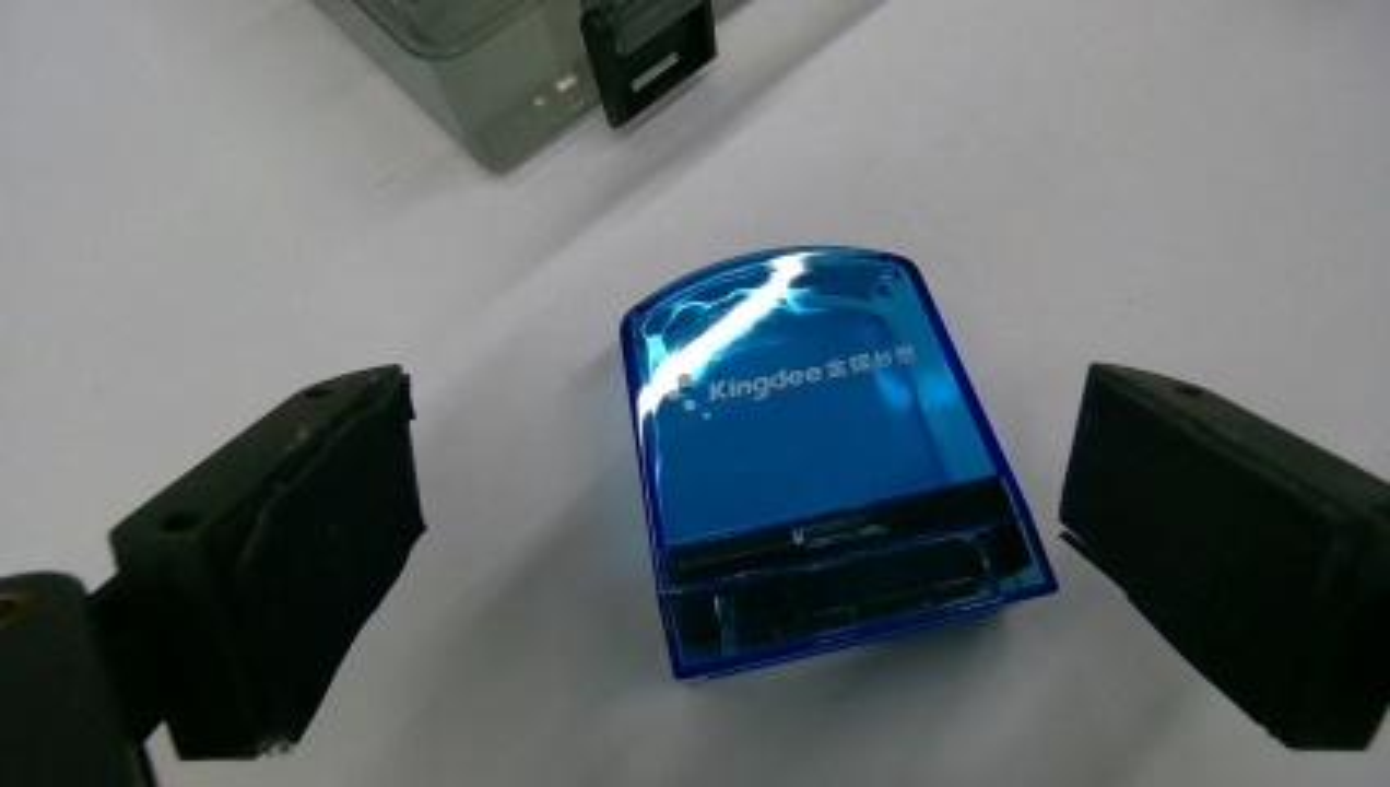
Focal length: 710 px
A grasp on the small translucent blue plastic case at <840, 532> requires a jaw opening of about 1.9 inches.
